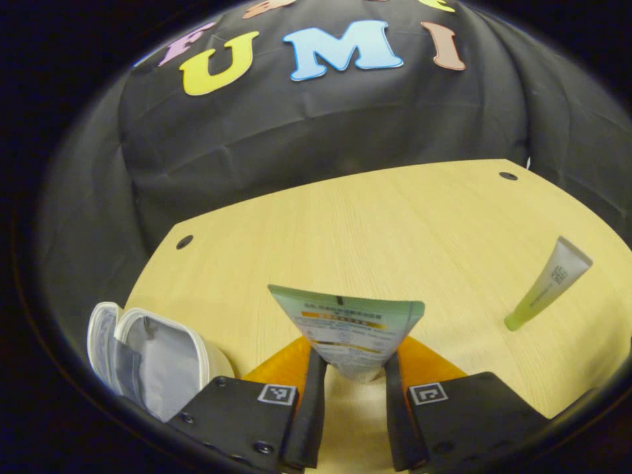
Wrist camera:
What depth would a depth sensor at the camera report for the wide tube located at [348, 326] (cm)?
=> 7.4 cm.
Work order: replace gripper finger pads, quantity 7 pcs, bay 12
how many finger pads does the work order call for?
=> The work order calls for 7 pcs.
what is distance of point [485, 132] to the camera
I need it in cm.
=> 54.2 cm.
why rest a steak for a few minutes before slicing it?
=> Resting helps the meat hold on to its juices when it's cut.
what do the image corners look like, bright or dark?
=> The corners are dark, with black vignetting around a round fisheye view.
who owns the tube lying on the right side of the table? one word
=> Unknown
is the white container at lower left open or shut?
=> It's open, with its lid swung out to the left.
